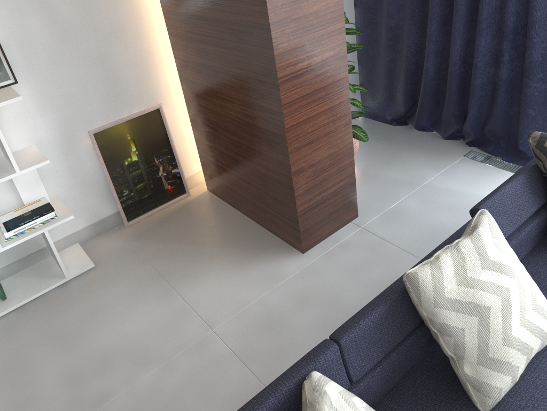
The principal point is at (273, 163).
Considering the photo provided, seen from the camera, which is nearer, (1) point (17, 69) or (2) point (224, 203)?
(1) point (17, 69)

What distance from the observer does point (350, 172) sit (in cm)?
271

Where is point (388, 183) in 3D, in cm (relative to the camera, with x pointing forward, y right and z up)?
(316, 77, -13)

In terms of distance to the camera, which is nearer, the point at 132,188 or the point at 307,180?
the point at 307,180

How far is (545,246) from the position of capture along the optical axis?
6.61 ft

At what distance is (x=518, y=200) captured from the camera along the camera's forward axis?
194cm

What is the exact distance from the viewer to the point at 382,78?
12.6 ft

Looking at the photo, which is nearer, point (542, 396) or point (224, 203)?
point (542, 396)

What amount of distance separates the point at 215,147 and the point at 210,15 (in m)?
0.89

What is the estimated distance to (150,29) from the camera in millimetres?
2917

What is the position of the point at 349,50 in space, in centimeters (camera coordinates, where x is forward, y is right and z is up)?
(309, 50, 74)

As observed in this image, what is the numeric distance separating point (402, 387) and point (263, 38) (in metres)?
1.49

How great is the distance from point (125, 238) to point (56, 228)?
0.42 m

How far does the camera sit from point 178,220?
3135 millimetres

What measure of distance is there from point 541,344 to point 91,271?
91.9 inches

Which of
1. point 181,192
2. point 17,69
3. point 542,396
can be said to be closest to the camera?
point 542,396

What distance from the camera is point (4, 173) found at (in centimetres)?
240

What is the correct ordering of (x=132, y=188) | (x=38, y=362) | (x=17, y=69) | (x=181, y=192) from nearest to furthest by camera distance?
(x=38, y=362) < (x=17, y=69) < (x=132, y=188) < (x=181, y=192)

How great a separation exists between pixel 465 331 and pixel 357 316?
0.32 metres

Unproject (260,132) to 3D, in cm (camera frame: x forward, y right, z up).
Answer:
(248, -7, 16)

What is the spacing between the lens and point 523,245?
194 centimetres

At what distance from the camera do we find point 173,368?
2.12 m

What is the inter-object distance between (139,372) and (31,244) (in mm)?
1218
